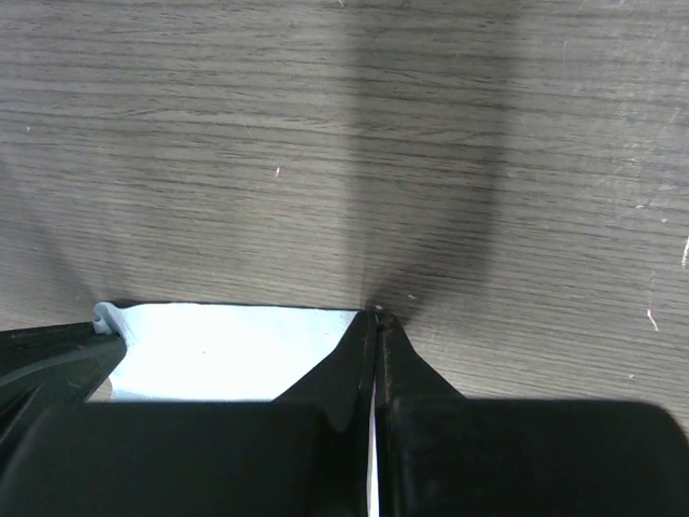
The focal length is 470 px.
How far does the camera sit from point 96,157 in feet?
0.479

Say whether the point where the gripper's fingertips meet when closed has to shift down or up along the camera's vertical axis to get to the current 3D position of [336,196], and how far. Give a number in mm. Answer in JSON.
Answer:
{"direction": "up", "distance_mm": 37}

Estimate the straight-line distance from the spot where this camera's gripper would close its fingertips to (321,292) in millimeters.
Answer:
19

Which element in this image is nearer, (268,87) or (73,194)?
(268,87)

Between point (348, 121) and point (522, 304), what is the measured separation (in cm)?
7.0

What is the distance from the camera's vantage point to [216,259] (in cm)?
15.5

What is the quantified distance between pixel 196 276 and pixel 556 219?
115 millimetres

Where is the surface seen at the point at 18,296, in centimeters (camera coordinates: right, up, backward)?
(-13.2, -1.6, -20.0)

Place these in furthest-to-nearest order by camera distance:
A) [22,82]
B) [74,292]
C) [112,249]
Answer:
1. [74,292]
2. [112,249]
3. [22,82]

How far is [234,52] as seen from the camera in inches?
4.51

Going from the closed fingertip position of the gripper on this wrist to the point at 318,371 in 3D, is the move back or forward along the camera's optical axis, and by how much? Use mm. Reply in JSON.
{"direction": "back", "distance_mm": 55}

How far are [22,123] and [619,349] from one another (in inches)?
7.45

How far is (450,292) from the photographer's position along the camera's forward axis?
13.5cm

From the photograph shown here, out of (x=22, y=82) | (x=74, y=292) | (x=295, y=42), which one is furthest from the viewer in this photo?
(x=74, y=292)

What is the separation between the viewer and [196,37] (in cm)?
11.5

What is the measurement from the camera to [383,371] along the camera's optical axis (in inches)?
3.68

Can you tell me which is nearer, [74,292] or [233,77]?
[233,77]

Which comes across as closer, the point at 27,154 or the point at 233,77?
the point at 233,77

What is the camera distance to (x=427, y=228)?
0.411ft

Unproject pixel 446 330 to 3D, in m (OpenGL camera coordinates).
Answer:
(0.032, -0.022, -0.143)

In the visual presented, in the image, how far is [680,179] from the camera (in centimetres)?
9.9

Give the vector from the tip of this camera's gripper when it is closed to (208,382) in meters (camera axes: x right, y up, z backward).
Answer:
(-0.065, -0.031, -0.047)

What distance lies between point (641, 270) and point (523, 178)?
0.040m

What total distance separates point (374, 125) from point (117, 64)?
0.069 m

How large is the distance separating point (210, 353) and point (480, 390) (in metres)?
0.102

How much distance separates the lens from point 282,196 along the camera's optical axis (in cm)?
13.4

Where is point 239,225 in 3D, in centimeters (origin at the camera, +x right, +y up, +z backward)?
(-3.1, 1.0, -14.4)
